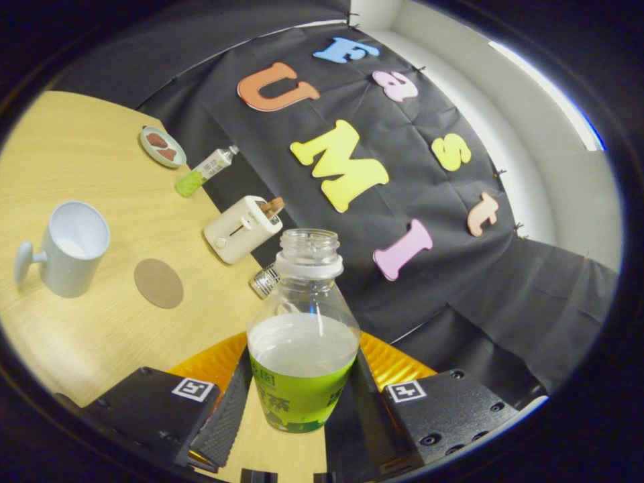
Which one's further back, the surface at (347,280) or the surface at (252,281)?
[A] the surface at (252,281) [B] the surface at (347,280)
[B]
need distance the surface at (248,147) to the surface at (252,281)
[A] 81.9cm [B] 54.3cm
[B]
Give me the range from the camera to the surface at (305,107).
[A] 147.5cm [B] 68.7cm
[B]
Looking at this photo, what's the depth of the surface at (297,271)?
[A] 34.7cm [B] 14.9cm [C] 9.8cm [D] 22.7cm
[C]
